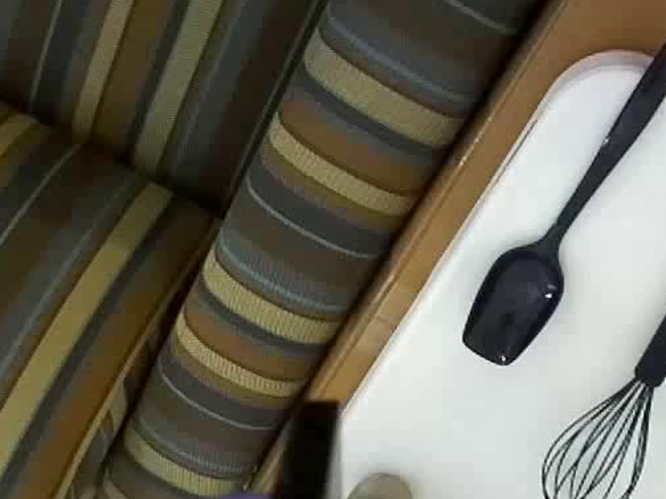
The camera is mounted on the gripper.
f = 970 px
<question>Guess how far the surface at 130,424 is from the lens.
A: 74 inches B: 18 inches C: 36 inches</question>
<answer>C</answer>
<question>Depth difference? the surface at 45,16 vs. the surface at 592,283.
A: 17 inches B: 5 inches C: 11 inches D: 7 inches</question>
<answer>C</answer>
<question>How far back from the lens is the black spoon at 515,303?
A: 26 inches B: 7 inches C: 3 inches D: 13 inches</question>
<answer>A</answer>
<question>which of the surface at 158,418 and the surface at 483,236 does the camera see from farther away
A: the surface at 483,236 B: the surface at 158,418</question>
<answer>B</answer>
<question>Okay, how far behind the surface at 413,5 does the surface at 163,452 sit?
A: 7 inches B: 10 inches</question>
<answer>B</answer>
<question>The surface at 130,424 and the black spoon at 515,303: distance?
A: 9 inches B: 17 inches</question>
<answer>B</answer>
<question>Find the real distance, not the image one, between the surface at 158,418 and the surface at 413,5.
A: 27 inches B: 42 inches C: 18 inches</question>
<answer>C</answer>
